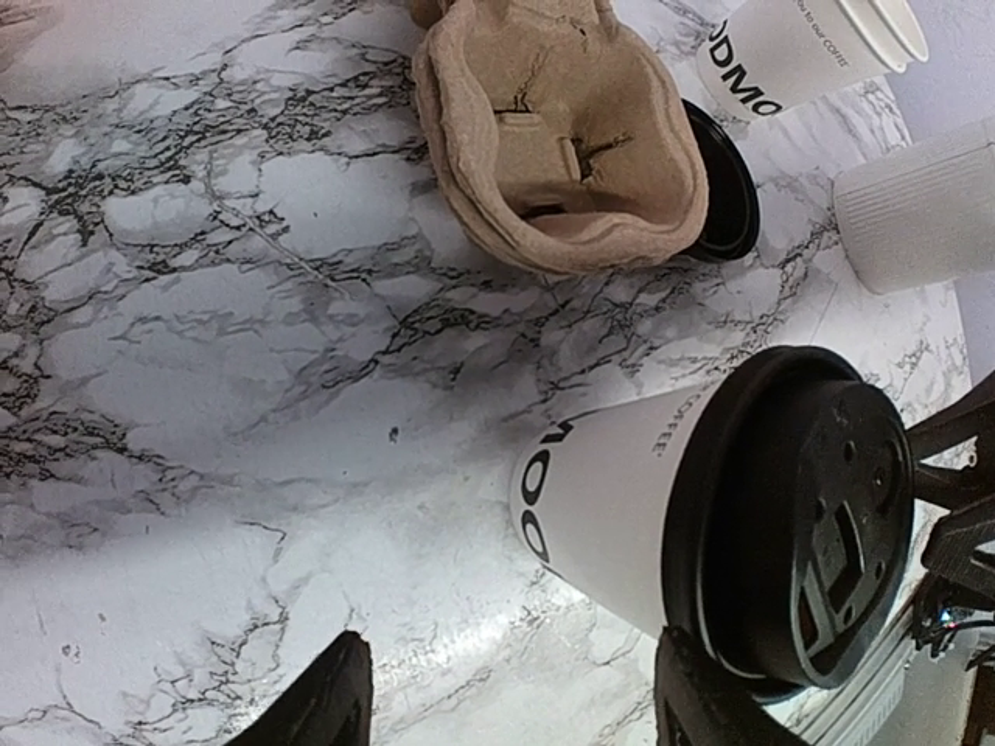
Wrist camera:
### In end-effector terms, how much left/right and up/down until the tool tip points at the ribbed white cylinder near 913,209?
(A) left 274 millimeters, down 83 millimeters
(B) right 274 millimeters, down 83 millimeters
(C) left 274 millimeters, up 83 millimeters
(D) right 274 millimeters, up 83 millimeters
(D)

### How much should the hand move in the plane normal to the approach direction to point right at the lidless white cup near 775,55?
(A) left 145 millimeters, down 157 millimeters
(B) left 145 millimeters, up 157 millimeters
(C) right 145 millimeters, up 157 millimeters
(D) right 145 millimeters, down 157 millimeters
(C)

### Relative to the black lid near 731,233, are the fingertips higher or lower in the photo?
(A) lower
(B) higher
(A)

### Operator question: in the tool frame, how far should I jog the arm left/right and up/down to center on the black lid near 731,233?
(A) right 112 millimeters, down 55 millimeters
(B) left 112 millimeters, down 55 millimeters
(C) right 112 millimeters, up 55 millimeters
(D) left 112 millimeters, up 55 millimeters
(C)

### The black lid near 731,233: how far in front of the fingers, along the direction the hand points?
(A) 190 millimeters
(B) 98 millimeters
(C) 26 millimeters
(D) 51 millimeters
(A)

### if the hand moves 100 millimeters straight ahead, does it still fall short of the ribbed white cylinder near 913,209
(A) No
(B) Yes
(B)

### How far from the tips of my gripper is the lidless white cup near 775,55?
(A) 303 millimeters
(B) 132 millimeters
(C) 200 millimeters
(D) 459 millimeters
(A)

